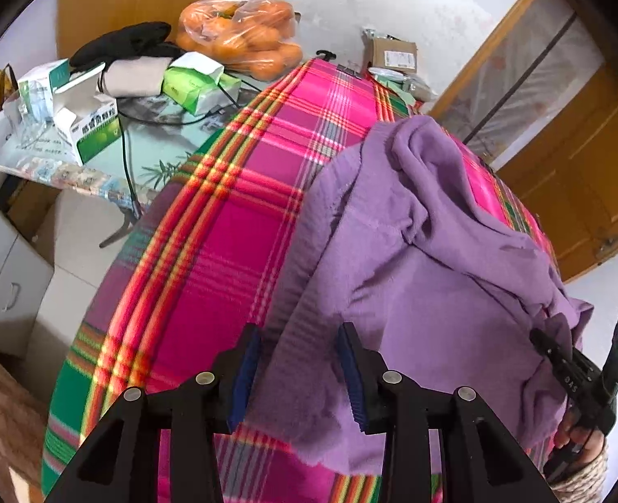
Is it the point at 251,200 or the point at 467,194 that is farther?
the point at 467,194

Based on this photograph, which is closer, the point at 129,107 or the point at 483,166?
the point at 129,107

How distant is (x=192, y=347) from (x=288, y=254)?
7.6cm

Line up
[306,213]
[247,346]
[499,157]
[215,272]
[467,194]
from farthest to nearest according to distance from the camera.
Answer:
1. [499,157]
2. [467,194]
3. [306,213]
4. [215,272]
5. [247,346]

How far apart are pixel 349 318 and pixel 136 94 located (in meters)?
0.525

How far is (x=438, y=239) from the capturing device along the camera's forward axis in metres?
0.183

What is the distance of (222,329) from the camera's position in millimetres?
120

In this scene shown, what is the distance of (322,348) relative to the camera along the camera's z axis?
12.3cm

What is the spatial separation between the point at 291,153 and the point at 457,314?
0.190m

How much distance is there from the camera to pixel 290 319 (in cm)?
12.6

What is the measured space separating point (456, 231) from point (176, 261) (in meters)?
0.222

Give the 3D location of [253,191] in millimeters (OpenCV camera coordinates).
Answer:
(-38, -41, 166)

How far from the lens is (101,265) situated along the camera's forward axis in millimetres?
659

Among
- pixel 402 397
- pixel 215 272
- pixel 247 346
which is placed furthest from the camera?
pixel 215 272

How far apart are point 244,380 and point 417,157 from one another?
0.226 m

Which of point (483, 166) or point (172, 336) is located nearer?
point (172, 336)

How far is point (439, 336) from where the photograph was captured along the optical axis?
6.41 inches

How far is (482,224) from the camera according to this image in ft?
0.796

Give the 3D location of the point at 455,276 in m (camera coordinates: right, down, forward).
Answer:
(0.130, 0.020, 0.195)

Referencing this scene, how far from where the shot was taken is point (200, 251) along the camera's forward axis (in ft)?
0.440

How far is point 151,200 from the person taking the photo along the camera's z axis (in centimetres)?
26.3

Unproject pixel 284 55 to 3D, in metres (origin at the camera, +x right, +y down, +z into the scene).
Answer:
(-0.052, -0.444, 0.442)

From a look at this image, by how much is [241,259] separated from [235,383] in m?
0.080
